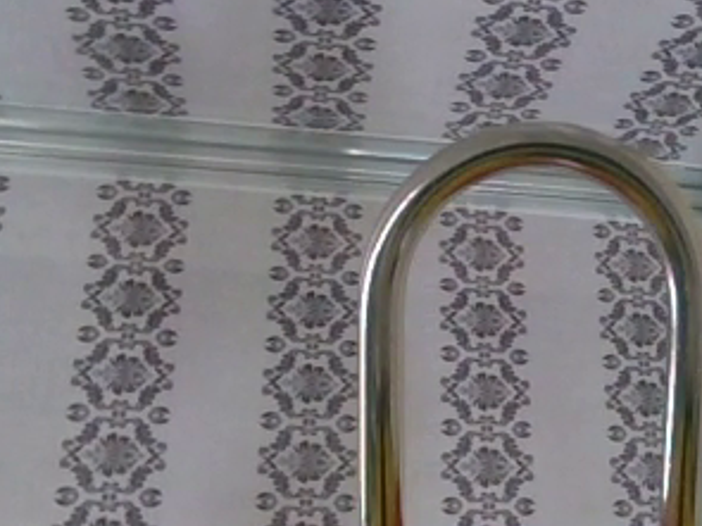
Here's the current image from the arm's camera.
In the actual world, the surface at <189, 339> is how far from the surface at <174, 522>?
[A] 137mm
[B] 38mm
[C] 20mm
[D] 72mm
A
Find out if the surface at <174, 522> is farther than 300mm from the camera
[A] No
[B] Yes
B
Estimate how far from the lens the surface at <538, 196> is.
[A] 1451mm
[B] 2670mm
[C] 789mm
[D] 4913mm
C
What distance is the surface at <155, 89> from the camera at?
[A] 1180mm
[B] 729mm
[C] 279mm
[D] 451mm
B
